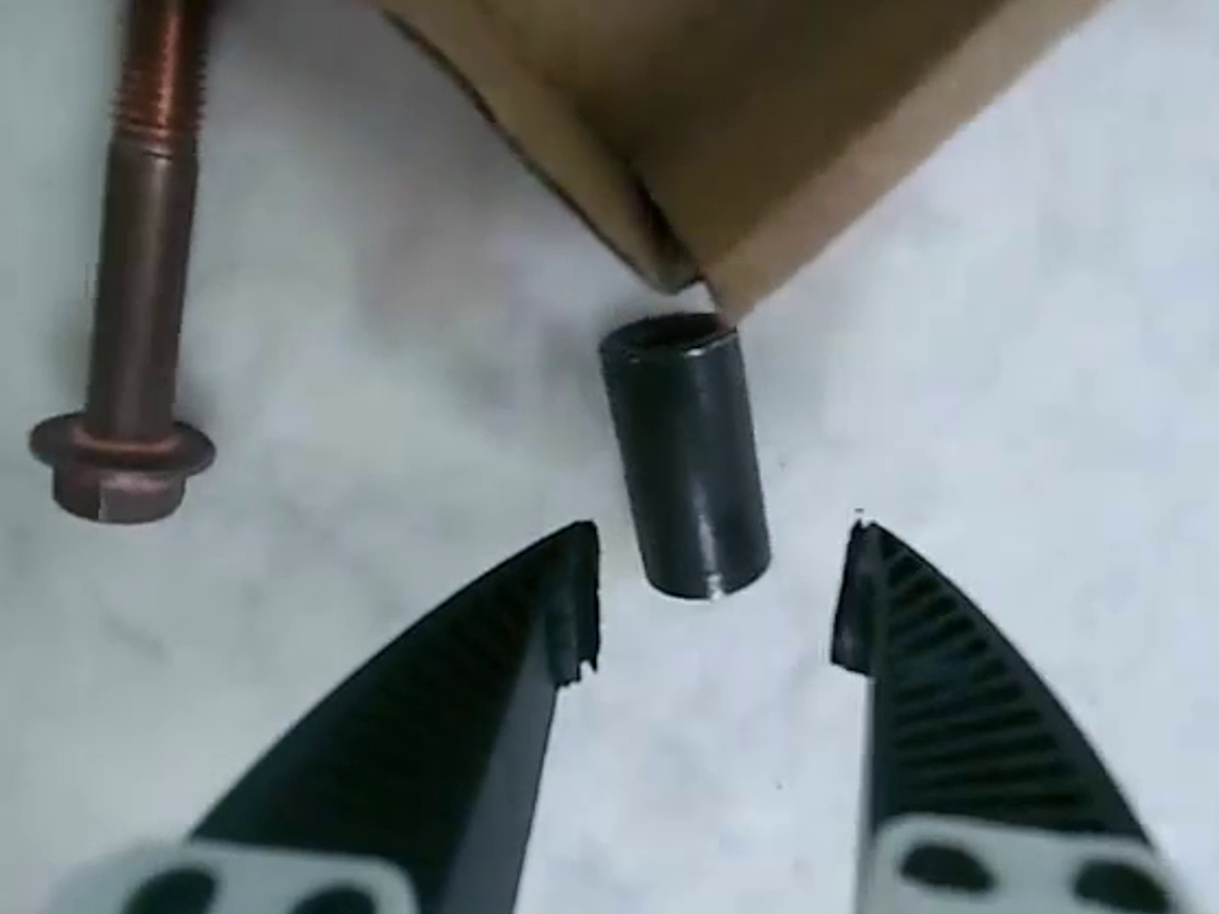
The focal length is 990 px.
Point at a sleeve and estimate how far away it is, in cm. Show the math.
Position in the image: (687, 450)
Opposite edges: (662, 314), (718, 595)
Apparent size = √((718 - 662)² + (595 - 314)²) = 287 px
Physical size ≈ 4.0 cm
Distance = focal length × physical size / apparent size = 990 × 4.0 / 287 = 13.8 cm
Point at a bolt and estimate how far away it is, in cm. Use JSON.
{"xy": [141, 200], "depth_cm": 12.4}
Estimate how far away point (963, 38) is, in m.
0.091
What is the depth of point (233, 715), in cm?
15.6
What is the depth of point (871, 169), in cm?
9.4
